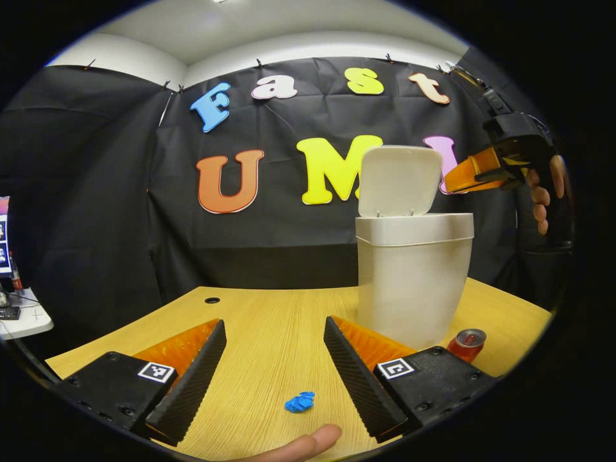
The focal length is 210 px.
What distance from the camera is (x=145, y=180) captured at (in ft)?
2.23

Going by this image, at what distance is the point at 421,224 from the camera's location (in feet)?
0.82

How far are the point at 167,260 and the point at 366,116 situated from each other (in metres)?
1.13

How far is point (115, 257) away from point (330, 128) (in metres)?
1.05

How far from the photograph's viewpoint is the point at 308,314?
48.2 cm

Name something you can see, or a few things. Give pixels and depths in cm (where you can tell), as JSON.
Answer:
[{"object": "garbage bin", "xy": [414, 276], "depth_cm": 26.3}, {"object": "crumpled paper", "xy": [299, 402]}, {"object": "pop can", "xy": [466, 344]}, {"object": "tabletop", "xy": [266, 321], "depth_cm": 44.8}]

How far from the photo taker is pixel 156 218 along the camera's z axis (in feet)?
2.31

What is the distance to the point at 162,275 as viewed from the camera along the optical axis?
0.71 m

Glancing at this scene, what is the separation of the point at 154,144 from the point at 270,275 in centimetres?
89.7

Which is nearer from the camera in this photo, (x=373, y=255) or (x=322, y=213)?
(x=373, y=255)

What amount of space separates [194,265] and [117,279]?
34.8 centimetres

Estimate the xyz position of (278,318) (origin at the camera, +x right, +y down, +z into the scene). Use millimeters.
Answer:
(-66, 246, 462)

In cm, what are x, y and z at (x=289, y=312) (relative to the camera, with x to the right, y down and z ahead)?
(-4.2, 24.3, 49.6)

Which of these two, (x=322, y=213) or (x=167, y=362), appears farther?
(x=322, y=213)

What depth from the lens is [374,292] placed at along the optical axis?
0.934ft

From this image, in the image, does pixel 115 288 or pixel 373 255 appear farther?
pixel 115 288

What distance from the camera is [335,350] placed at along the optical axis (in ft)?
0.38

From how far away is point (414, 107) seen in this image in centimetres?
71.4
